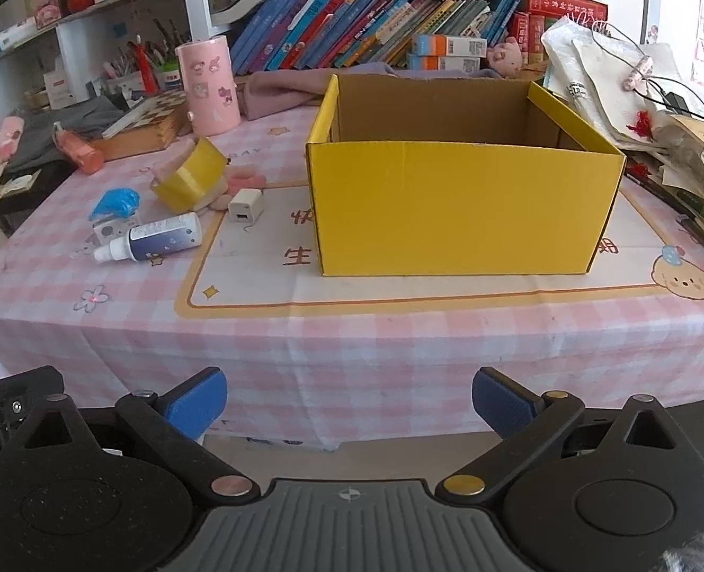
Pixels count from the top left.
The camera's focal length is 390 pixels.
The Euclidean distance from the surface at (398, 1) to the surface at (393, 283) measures 0.660 m.
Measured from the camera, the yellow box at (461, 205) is 0.271 m away.
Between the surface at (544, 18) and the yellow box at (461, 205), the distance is 0.743 m.
